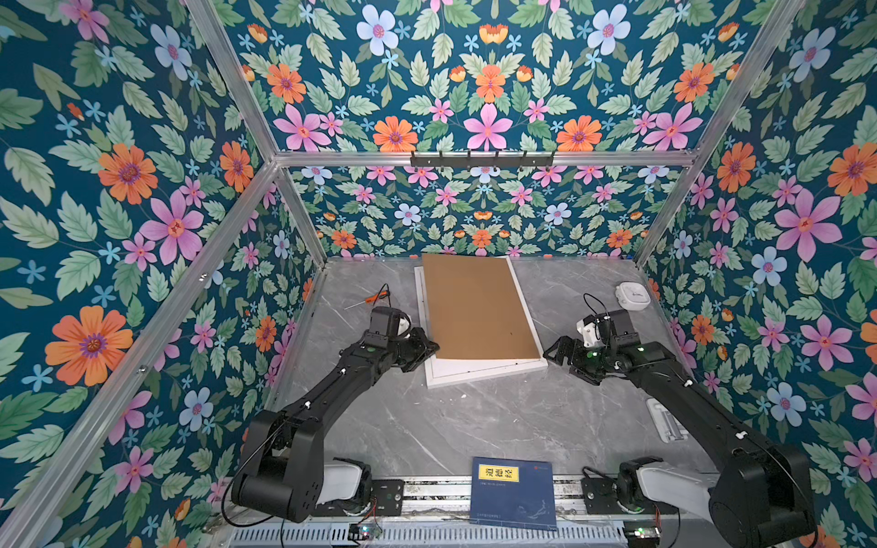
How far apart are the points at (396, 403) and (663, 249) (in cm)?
99.5
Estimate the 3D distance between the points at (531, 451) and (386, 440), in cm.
36.0
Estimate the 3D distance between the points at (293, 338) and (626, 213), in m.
1.159
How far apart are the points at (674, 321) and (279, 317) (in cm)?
124.0
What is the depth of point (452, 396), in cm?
90.8
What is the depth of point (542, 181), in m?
1.019
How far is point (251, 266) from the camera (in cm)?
88.5
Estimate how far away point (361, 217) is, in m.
1.120
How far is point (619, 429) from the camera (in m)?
0.855
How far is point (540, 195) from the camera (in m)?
1.065
